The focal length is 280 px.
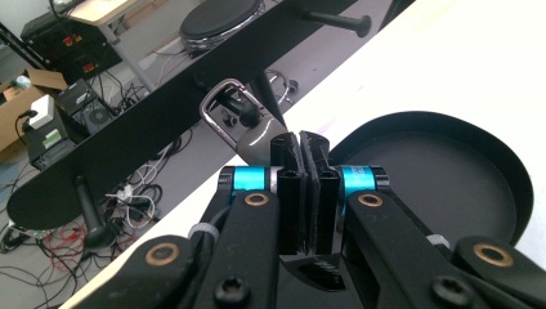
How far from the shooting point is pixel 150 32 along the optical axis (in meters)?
1.470

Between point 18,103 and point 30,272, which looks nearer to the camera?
point 30,272

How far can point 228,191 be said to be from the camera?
0.288 ft

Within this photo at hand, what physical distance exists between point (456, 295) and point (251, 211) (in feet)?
0.145

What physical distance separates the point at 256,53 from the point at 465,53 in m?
0.335

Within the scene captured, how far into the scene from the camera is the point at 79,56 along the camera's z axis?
2.130m

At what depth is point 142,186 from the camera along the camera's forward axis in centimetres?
133.5

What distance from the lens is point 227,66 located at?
0.438 ft

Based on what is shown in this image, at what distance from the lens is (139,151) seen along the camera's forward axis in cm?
12.1

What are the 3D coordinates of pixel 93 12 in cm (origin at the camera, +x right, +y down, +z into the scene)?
(-71.9, -57.0, 110.8)

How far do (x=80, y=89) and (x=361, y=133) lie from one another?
1.741 m

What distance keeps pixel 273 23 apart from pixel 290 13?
11 mm

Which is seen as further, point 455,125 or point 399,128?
point 399,128

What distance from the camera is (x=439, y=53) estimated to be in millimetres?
362

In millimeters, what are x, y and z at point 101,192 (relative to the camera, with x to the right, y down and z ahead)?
(-71, 16, 115)

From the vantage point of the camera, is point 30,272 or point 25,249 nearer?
point 30,272

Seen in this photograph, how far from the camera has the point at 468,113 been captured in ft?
0.966
